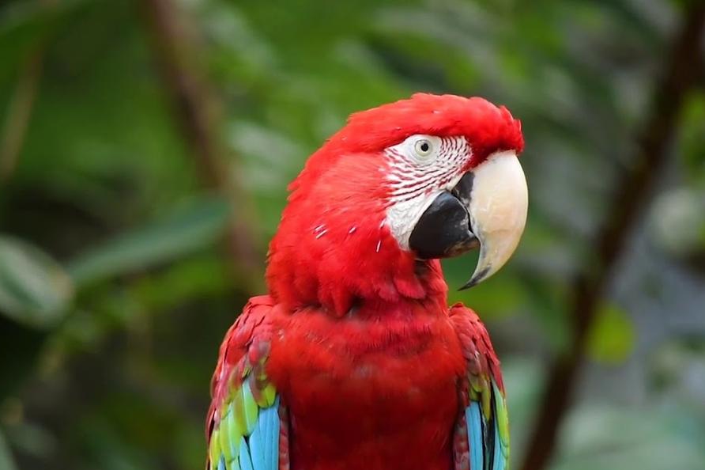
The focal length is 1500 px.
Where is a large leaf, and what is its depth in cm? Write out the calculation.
Pixel: (154, 241)
Opposite edges: (73, 275), (228, 211)
Size in the image = sqrt((228 - 73)**2 + (275 - 211)**2) = 168 px
Real size ~ 15.0 cm
Distance from the camera = focal length * real size / size in the image = 1500 * 15.0 / 168 = 133.9 cm
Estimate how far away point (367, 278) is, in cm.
82.8
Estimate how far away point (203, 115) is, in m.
1.607
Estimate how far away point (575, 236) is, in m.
1.369
